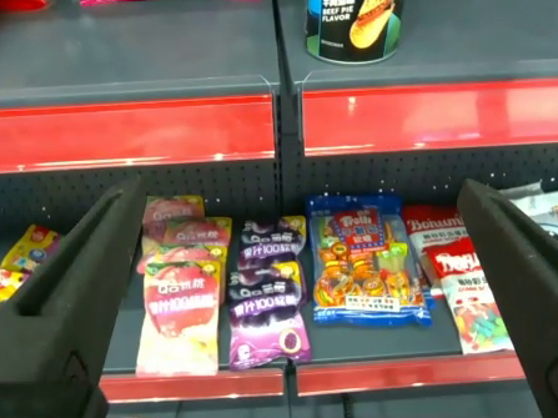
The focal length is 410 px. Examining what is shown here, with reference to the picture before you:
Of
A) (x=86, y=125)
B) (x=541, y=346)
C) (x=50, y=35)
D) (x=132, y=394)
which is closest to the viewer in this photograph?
(x=541, y=346)

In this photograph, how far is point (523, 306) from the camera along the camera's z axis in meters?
0.094

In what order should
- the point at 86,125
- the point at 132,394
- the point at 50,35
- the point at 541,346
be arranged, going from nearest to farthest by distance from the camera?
the point at 541,346
the point at 86,125
the point at 50,35
the point at 132,394

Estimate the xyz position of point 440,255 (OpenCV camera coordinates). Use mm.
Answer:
(242, 69, 615)

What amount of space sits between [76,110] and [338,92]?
16.2 cm

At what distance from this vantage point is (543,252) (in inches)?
3.70

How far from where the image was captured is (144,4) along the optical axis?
0.376 meters

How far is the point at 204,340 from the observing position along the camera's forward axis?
1.832 ft

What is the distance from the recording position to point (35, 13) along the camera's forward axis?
1.218ft

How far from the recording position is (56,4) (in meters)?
0.385

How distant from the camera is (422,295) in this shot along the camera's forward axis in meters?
0.582

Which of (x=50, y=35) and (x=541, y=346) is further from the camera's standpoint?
(x=50, y=35)

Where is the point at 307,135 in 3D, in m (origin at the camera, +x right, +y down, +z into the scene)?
(0.018, -0.045, 0.255)

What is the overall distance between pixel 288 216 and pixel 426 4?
16.50 inches

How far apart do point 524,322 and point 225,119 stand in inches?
7.75

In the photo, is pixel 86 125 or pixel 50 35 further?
pixel 50 35

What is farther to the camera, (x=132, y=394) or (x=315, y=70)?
(x=132, y=394)

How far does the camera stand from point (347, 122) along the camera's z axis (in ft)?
0.829

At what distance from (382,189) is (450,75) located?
1.588 feet

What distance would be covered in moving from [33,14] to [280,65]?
24.9 centimetres

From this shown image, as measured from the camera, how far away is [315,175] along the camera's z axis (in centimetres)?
70.0

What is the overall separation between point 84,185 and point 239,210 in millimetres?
277

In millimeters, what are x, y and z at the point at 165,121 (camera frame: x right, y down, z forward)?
(-69, -53, 250)
